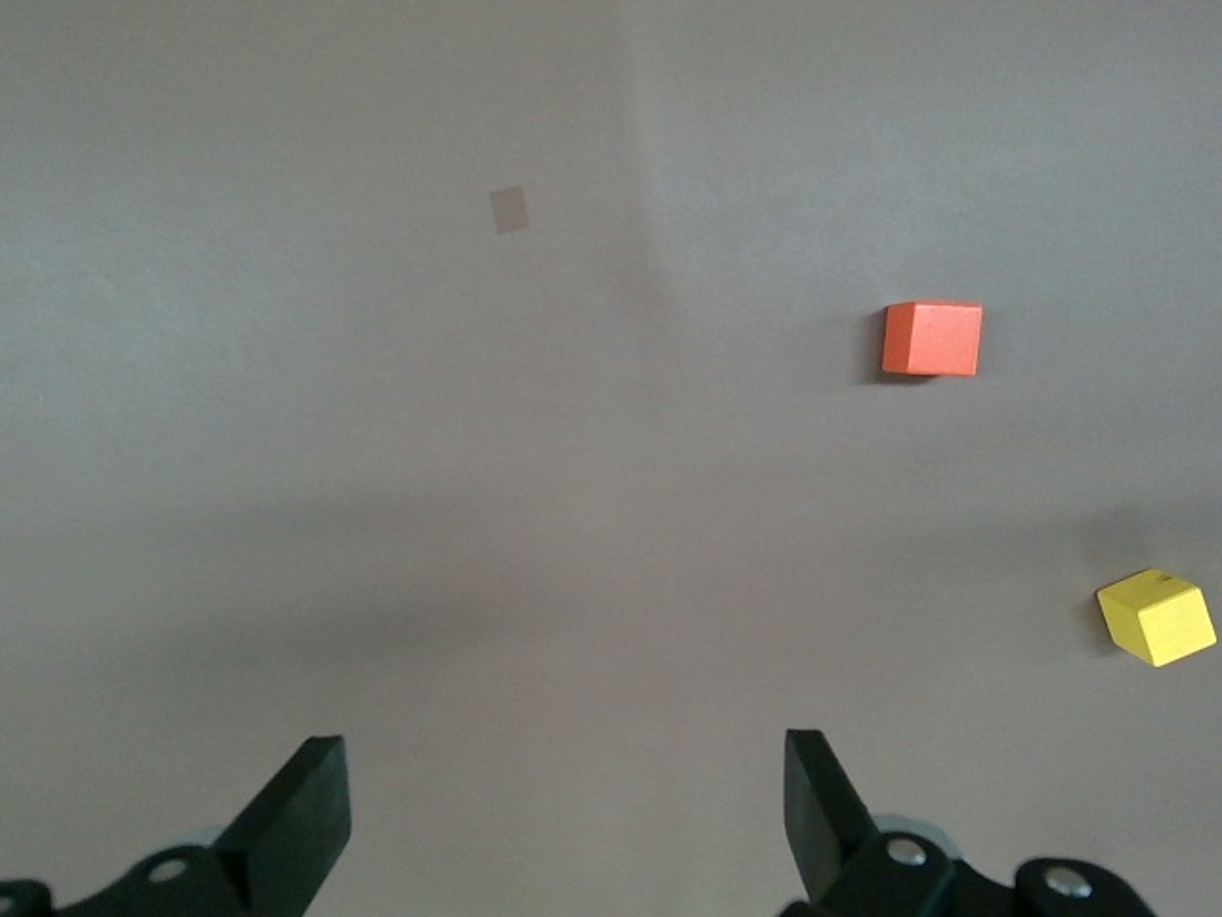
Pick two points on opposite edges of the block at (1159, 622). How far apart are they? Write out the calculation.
Physical size ≈ 6.5 cm
Opposite edges: (1140, 574), (1174, 659)
Apparent size = sqrt((1174 - 1140)^2 + (659 - 574)^2) = 92 px
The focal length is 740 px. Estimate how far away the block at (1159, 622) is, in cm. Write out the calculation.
Distance from the camera = focal length * physical size / apparent size = 740 * 6.5 / 92 = 52.3 cm
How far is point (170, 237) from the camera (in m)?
0.523
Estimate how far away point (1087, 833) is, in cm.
62.5
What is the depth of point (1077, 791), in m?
0.618
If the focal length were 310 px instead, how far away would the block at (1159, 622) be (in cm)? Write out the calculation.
Distance from the camera = focal length * physical size / apparent size = 310 * 6.5 / 92 = 21.9 cm
